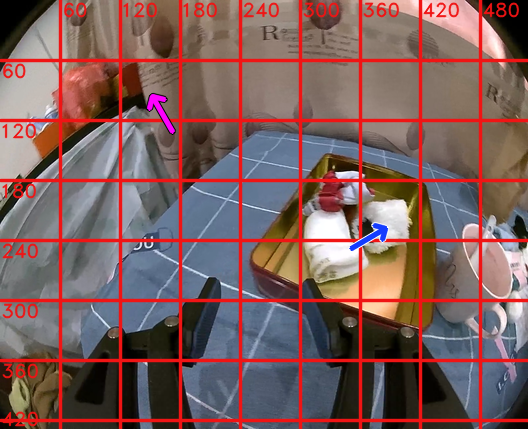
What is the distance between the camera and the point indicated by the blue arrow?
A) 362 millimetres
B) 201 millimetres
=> B)
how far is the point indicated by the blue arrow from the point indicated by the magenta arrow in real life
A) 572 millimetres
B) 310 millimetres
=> A)
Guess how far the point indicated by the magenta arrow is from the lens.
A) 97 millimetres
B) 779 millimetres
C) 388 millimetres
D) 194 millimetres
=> C)
